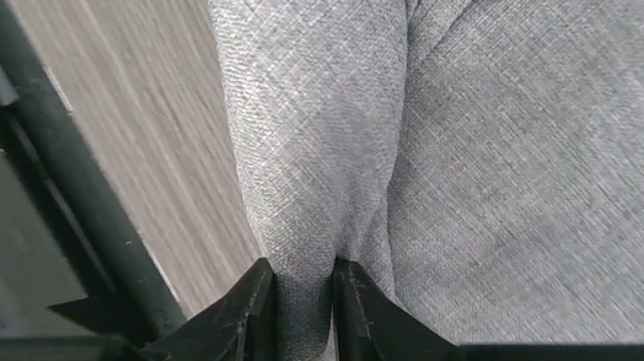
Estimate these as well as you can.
> How far must I translate sideways so my jaws align with the napkin seen at (500,165)?
a. left 5 cm
b. right 5 cm
b
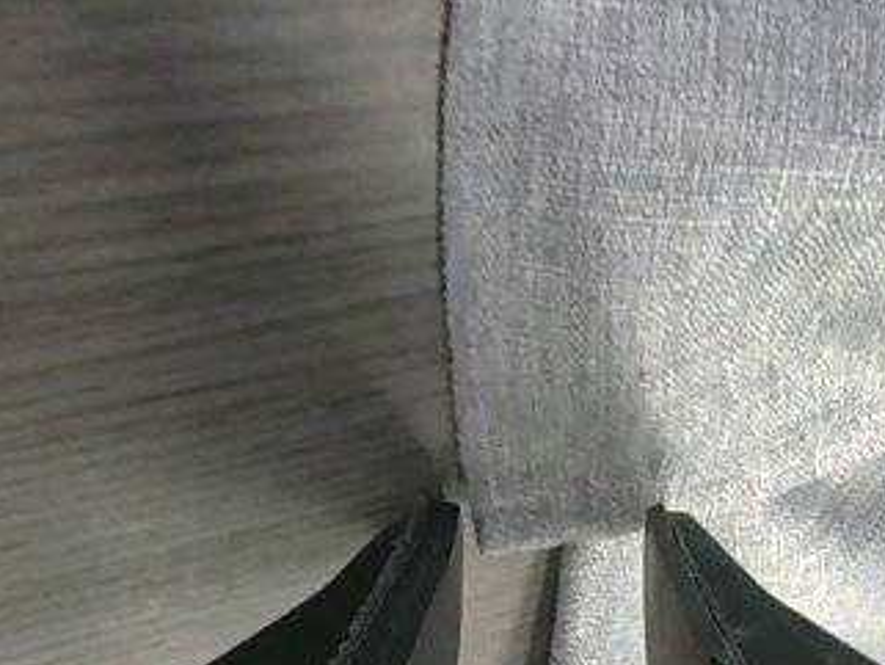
> How far must I translate sideways so my jaws align with the napkin seen at (872,197)?
a. right 4 cm
b. left 4 cm
a
